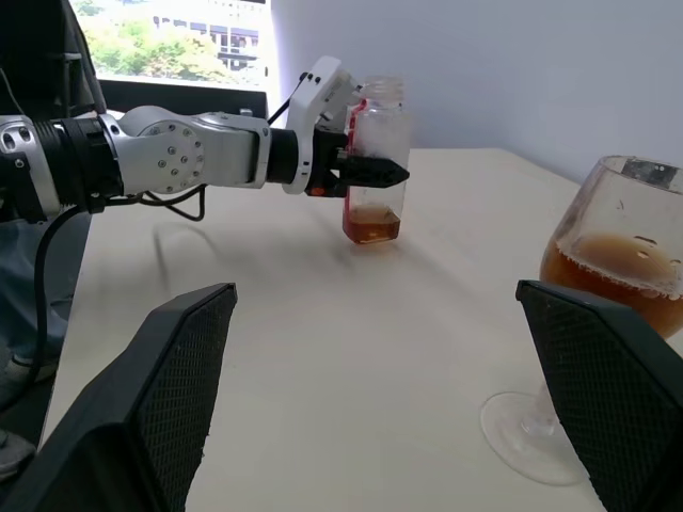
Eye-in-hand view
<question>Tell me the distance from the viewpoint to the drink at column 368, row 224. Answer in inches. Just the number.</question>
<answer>17.8</answer>
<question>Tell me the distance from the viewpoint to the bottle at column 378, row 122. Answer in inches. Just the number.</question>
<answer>15.1</answer>
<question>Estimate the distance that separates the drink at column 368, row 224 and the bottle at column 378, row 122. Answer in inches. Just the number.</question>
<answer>4.4</answer>
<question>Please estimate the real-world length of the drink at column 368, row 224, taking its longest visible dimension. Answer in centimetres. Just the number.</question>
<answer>6.1</answer>
